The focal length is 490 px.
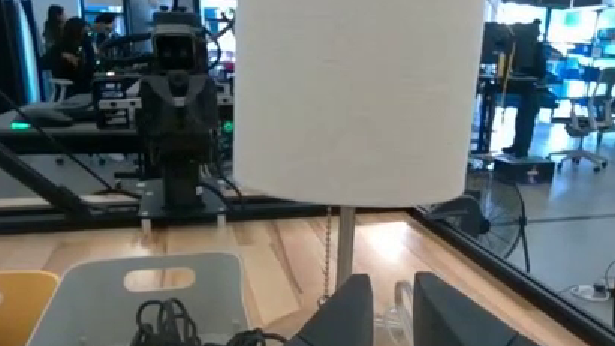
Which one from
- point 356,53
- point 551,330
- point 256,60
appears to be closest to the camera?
point 356,53

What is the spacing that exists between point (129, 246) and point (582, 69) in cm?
431.3

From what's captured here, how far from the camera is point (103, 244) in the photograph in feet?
2.176

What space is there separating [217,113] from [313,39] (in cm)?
33.5

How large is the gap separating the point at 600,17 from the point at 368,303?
4.883m

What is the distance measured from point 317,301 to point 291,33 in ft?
1.059

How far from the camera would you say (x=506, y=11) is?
14.728 feet

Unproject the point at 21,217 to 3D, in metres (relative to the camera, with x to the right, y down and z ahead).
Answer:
(-0.409, 0.066, 0.724)

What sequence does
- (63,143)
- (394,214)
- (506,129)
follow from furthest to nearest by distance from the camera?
(506,129), (63,143), (394,214)

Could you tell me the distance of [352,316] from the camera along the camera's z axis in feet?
0.253

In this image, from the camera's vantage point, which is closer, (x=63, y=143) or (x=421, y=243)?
(x=421, y=243)

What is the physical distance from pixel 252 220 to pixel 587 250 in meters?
2.466

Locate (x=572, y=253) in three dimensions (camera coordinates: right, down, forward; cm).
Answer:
(145.8, 44.1, 251.5)

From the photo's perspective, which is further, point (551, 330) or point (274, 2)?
point (551, 330)

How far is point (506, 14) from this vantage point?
4488mm

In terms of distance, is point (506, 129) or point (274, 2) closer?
point (274, 2)

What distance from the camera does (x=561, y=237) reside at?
107.51 inches

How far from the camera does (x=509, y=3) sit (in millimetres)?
4474

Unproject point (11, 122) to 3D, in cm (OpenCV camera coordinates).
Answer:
(-71.2, -12.0, 123.4)

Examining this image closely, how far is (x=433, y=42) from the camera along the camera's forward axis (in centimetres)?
25.5

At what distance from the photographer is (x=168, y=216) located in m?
0.726

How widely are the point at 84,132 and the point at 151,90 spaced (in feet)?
2.450

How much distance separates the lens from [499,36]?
3.492 m
